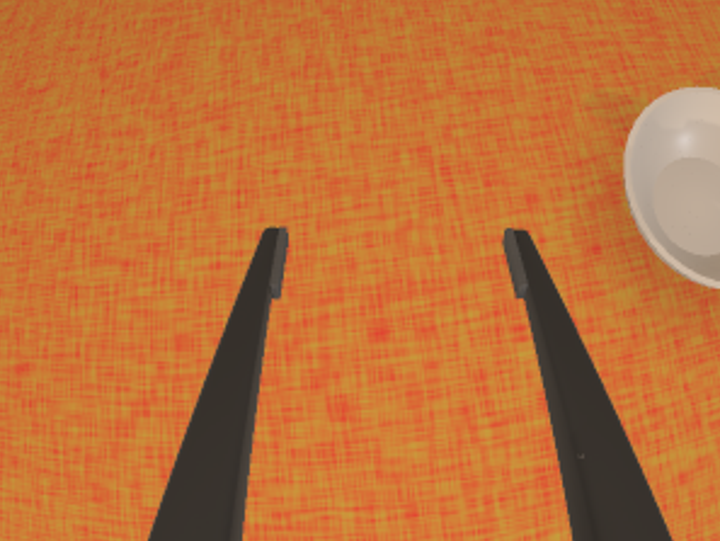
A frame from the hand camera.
(1) Which is closer: point <427, 112>, point <25, 47>? Format: JSON
Solution: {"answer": "point <427, 112>"}
(2) Checking: how far is point <556, 32> from the bowl at <716, 188> (cm)? Format: JSON
Solution: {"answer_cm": 12.3}
(3) From this vantage point, how far off is the bowl at <716, 188> (cm)? Format: JSON
Solution: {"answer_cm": 23.5}
(4) What's the camera depth reading for point <556, 32> (cm)? Format: JSON
Solution: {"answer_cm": 27.3}
(5) What depth would a depth sensor at the camera report for point <507, 3> (cm)? Format: JSON
Solution: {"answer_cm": 28.2}
(6) From the camera's point of view, is point <13, 3> more than 61 cm away? Format: JSON
Solution: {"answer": false}
(7) How much extra depth does point <226, 76> have over point <595, 238> (cm)? Format: JSON
Solution: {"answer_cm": 4.9}
